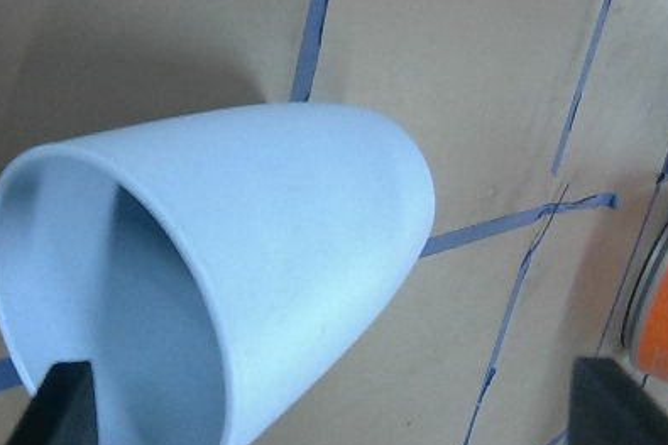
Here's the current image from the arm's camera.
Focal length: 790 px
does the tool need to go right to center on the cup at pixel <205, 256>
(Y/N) N
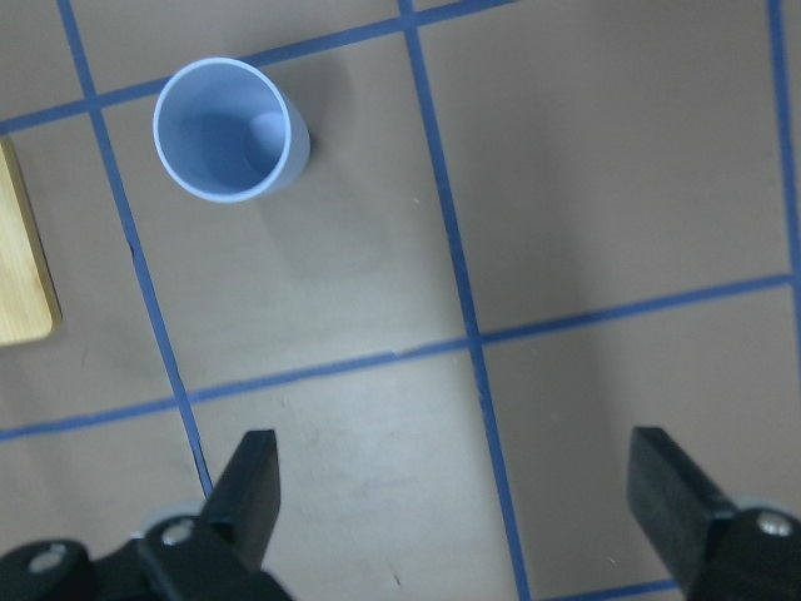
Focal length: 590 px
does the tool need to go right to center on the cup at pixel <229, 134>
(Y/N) N
